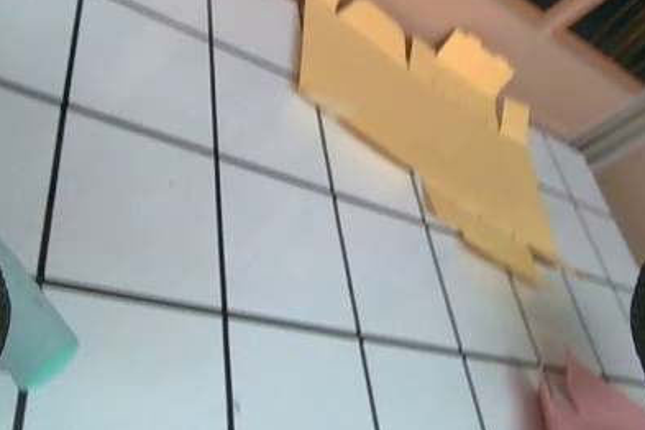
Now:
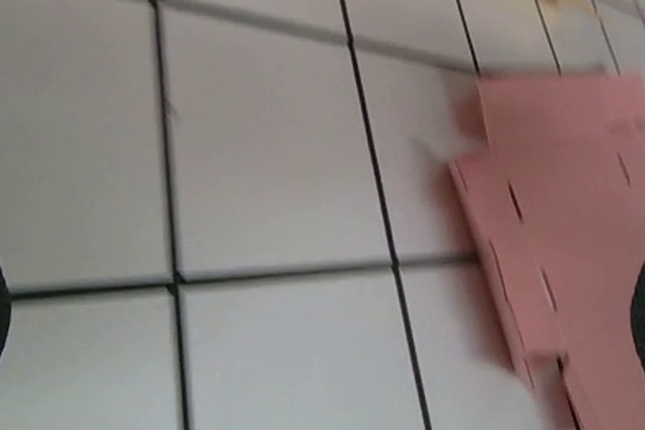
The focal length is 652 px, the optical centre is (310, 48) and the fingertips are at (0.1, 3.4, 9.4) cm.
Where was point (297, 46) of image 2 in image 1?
[323, 343]
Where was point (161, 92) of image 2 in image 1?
[228, 390]
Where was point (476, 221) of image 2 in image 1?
out of view
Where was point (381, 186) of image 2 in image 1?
out of view
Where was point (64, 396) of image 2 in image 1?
out of view
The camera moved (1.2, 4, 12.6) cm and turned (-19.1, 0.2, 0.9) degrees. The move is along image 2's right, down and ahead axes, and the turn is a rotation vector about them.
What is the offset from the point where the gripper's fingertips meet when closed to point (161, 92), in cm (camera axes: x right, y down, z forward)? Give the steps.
Match in image 1: (228, 390)
Lens distortion: small
Without the rotation = (228, 390) rotated by (19.1, -0.2, -0.9) degrees = (238, 148)
Parallax in x = 238 - 161 = 77 px
Pixels from centre = 238 - 310 = -72 px
Depth = (focal length × move right - pixels from centre × move ahead) / parallax = (652 × 1.2 - (-72) × 12.6) / 77 = (782.4 - (-907.2)) / 77 = 1689.6 / 77 = 21.9 cm
Right of the camera = (x - centre x) × depth / focal length = (161 - 310) × 21.9 / 652 = -5.0 cm
Down from the camera = (y - centre y) × depth / focal length = (92 - 48) × 21.9 / 652 = 1.5 cm
From the fingertips = (right, down, depth) - fingertips = (-5.0, 1.5, 21.9) - (0.1, 3.4, 9.4) = (-5.1, -1.9, 12.5) cm
Is that point where the fingertips would close? no
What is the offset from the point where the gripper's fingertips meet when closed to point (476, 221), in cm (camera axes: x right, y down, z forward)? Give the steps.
Match in image 1: out of view, so can't triangulate
Depth ≈ 30.2 cm
Right of the camera = (x - centre x) × depth / focal length = (476 - 310) × 30.2 / 652 = 7.7 cm
Down from the camera = (y - centre y) × depth / focal length = (221 - 48) × 30.2 / 652 = 8.0 cm
From the fingertips = (right, down, depth) - fingertips = (7.7, 8.0, 30.2) - (0.1, 3.4, 9.4) = (7.6, 4.6, 20.8) cm
Is that point where the fingertips would close? no
